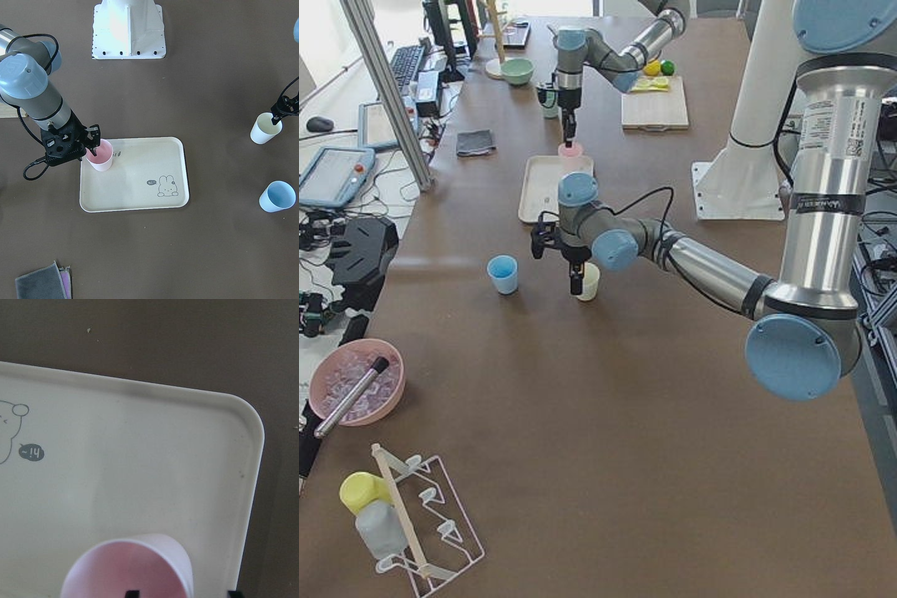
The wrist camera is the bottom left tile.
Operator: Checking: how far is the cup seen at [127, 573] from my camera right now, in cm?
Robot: 23.4 cm
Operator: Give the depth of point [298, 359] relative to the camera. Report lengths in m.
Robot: 0.228 m
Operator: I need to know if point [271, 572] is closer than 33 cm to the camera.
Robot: yes
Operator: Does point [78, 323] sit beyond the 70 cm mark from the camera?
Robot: no
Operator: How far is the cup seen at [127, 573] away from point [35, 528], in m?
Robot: 0.096 m
